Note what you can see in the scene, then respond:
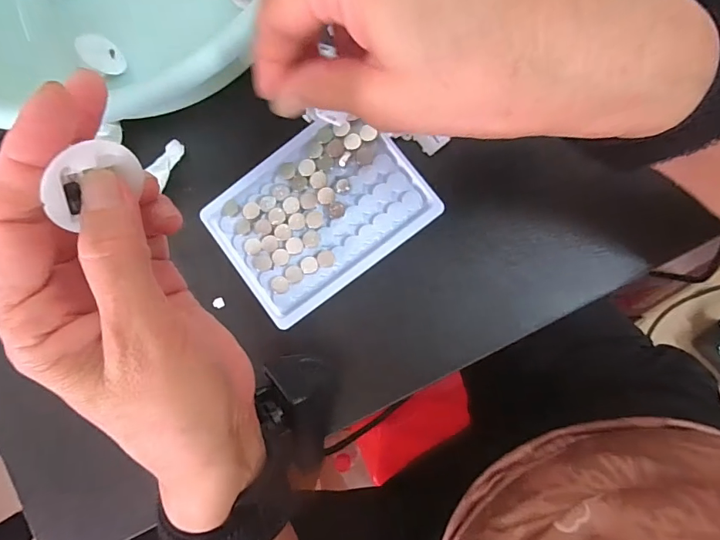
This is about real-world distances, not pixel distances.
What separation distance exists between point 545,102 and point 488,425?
1.434 ft

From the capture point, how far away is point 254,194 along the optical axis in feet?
0.97

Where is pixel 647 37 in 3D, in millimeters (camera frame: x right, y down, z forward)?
(77, -63, 130)

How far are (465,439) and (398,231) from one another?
1.041 feet

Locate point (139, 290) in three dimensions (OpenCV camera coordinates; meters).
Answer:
(-0.070, 0.006, 0.135)

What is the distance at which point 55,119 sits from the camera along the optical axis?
12.6 centimetres

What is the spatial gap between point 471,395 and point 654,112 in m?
0.42

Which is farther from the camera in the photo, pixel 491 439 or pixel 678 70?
pixel 491 439

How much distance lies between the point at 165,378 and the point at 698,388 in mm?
487

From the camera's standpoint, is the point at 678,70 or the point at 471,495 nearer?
the point at 678,70

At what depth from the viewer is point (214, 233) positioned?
29.0 cm

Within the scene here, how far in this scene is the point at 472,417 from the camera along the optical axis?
0.51 metres

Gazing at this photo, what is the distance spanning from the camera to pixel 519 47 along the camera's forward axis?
125 mm

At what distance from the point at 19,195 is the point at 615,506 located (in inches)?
12.70

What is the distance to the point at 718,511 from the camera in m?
0.23

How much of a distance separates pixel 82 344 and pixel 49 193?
1.98 inches

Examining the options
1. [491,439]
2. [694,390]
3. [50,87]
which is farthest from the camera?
[491,439]

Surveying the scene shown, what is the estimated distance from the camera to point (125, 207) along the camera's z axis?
138 millimetres

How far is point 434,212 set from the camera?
0.942 ft

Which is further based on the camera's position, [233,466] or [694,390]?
[694,390]

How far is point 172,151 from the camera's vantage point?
29.3 centimetres

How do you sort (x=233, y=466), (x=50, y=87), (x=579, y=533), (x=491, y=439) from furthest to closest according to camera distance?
1. (x=491, y=439)
2. (x=579, y=533)
3. (x=233, y=466)
4. (x=50, y=87)

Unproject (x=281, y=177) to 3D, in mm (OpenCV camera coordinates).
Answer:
(-53, -61, 294)
